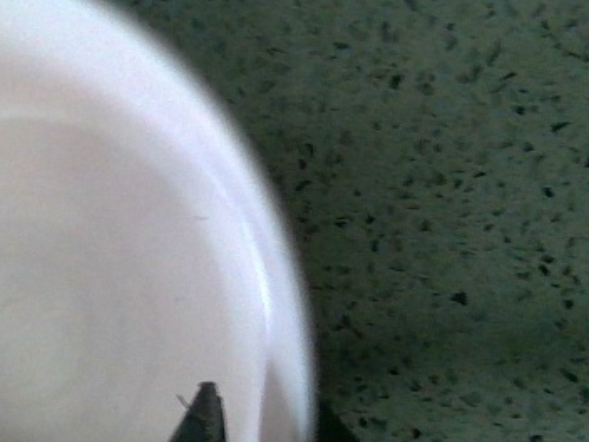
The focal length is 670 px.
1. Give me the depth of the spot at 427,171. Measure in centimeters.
The spot at 427,171 sits about 12.0 centimeters away.
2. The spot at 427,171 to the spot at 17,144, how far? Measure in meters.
Straight line: 0.076 meters.
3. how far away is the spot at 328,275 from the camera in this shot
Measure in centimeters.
Close to 12.0 centimeters.
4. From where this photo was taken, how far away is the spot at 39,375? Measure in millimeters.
The spot at 39,375 sits about 123 millimeters away.
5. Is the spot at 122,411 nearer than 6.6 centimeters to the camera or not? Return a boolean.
False
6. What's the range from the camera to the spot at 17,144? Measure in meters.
Around 0.123 meters.
